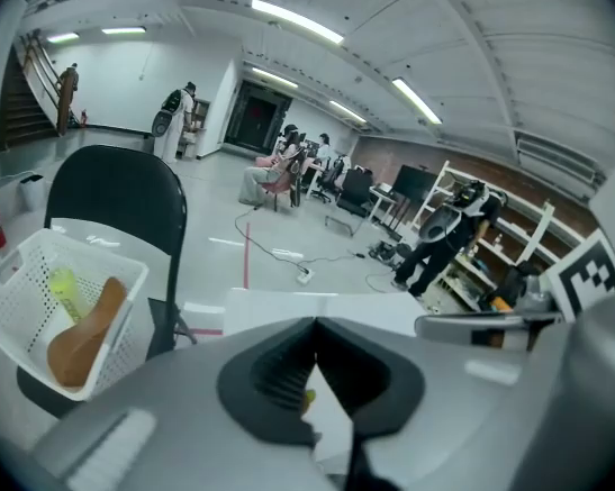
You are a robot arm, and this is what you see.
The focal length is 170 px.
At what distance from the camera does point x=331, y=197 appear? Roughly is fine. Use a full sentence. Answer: The z-distance from the camera to point x=331, y=197 is 447 cm.
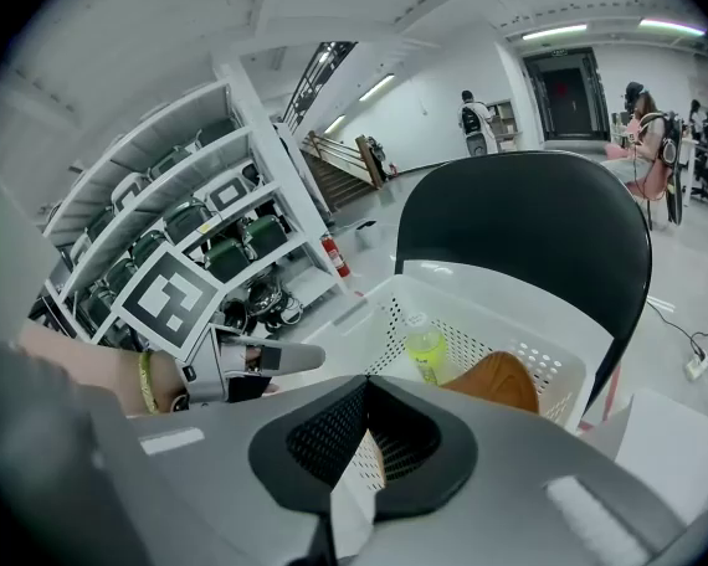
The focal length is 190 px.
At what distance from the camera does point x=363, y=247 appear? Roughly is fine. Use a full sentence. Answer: The z-distance from the camera to point x=363, y=247 is 224 cm.
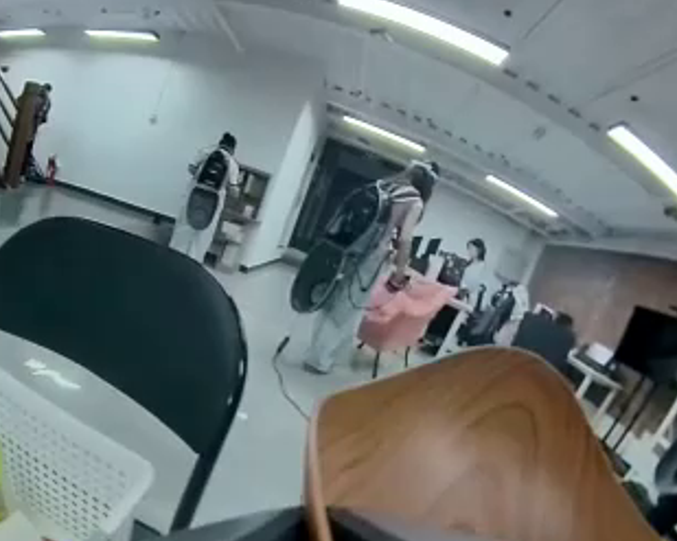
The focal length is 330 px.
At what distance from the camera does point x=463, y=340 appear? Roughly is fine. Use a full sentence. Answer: The z-distance from the camera to point x=463, y=340 is 377 cm.
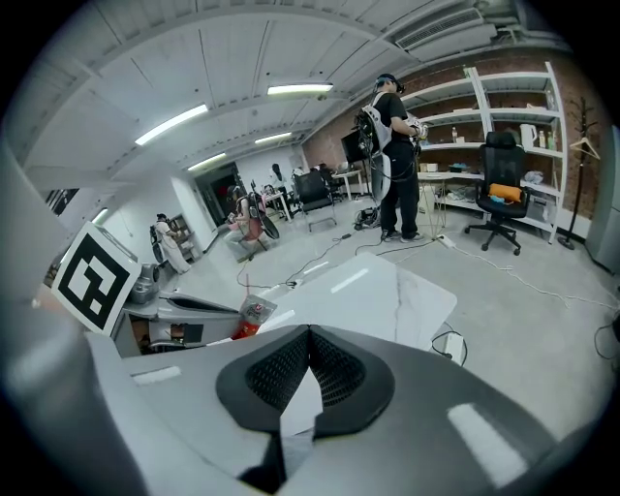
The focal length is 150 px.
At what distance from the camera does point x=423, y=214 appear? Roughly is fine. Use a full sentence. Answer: The z-distance from the camera to point x=423, y=214 is 190 cm.
